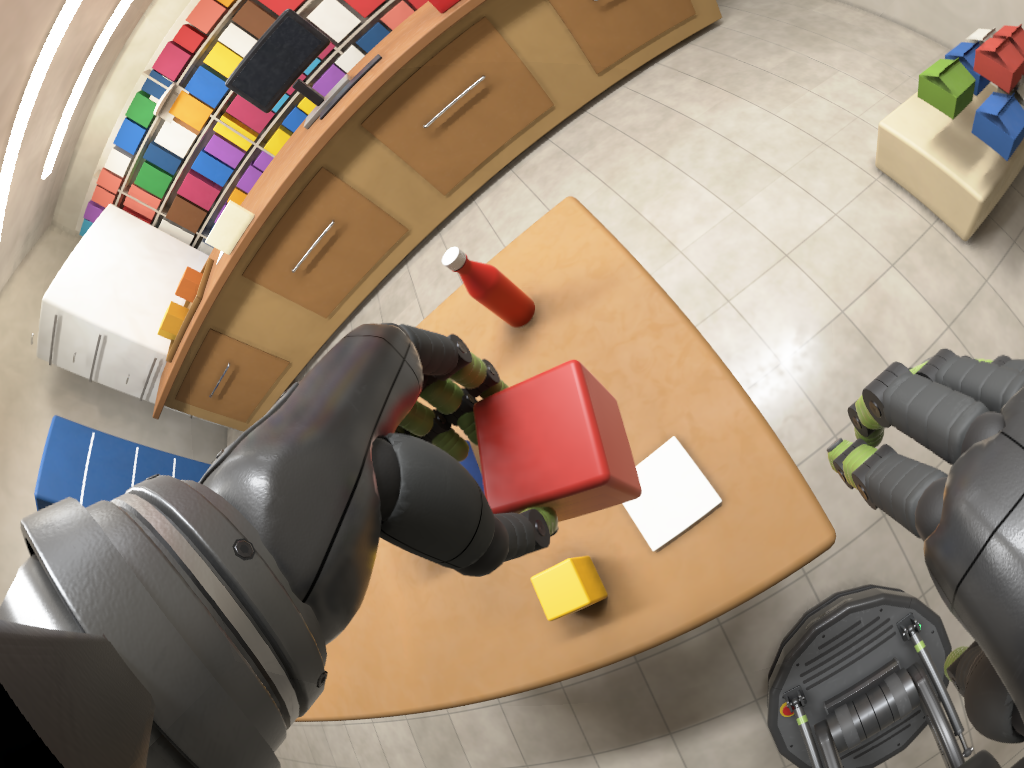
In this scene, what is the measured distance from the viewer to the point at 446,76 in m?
1.655

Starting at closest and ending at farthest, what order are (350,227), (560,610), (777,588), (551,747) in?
(560,610) → (777,588) → (551,747) → (350,227)

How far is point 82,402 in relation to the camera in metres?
2.312

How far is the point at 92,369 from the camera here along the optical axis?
2151mm

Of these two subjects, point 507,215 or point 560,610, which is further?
point 507,215

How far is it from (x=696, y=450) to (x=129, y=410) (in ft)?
15.132

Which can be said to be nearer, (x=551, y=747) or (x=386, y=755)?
(x=551, y=747)

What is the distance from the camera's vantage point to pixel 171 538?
46 millimetres

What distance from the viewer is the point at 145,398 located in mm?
2697

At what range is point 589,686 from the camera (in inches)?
44.27

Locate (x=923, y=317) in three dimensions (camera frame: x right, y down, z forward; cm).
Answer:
(135.9, -22.0, 85.1)

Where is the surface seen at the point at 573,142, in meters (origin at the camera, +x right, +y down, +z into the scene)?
(0.349, -1.372, 2.034)

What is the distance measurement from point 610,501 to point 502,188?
2381 millimetres

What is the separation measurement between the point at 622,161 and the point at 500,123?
0.729 meters

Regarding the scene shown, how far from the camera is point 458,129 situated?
192.2 centimetres

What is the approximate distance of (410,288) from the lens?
2.409m

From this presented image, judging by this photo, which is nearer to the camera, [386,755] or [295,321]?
[386,755]

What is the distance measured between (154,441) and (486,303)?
419.8 cm

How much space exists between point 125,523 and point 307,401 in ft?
0.177

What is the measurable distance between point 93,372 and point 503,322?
3914mm

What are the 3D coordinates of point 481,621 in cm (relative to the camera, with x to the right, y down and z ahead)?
(-4.4, 34.5, 52.6)

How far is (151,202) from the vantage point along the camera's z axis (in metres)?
2.772

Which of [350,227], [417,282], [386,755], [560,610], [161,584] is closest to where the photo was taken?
[161,584]
